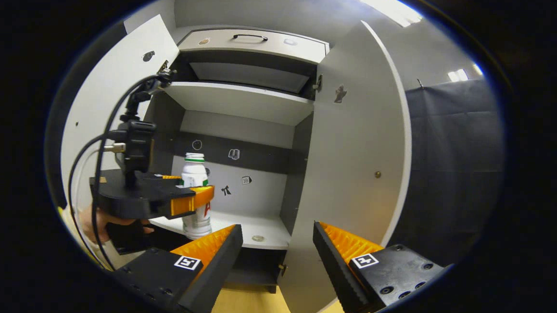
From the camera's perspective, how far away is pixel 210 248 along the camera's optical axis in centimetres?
9.0

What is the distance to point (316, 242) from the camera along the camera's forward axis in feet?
0.404

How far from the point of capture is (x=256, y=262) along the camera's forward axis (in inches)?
19.47

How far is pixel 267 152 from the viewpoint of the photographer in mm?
591

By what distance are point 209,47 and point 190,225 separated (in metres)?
0.539

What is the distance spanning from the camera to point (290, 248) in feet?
1.104

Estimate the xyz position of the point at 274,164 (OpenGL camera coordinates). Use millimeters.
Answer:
(-16, -34, -593)

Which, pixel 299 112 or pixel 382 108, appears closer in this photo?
pixel 382 108

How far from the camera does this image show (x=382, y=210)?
0.125 metres

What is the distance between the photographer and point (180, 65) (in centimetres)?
36.6

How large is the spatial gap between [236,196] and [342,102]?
1.663ft

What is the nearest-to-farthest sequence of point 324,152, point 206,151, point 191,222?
point 191,222 < point 324,152 < point 206,151

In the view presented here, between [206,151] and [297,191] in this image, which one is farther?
[206,151]

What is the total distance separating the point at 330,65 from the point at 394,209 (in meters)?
0.371

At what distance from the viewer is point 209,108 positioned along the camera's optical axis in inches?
20.33

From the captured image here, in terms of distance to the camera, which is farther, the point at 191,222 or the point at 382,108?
the point at 191,222

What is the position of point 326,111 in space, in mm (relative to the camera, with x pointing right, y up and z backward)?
(105, 109, -309)

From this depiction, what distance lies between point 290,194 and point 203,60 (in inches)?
24.68

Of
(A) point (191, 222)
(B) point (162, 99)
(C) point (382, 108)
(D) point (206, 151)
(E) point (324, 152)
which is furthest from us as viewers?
(D) point (206, 151)

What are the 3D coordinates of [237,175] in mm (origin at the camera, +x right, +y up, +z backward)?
(-154, -83, -567)

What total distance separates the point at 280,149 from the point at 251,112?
0.194 metres

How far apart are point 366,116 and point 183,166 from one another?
621mm

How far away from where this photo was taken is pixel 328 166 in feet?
0.878
